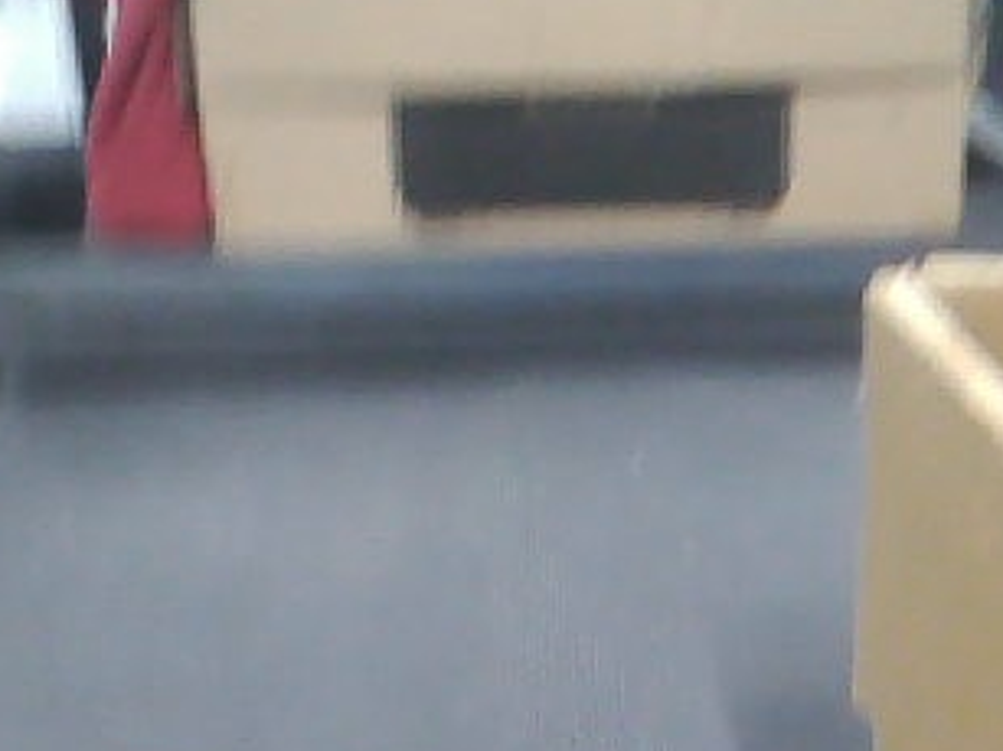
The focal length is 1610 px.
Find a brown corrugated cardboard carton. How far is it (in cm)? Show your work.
Position in the image: (341, 14)
Endpoints: (200, 75), (965, 75)
Apparent size = 965 - 200 = 765 px
True size: about 44.9 cm
Distance from the camera = focal length * true size / apparent size = 1610 * 44.9 / 765 = 94.5 cm
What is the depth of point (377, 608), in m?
0.715
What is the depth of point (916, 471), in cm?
44.2
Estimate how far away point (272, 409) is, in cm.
92.9
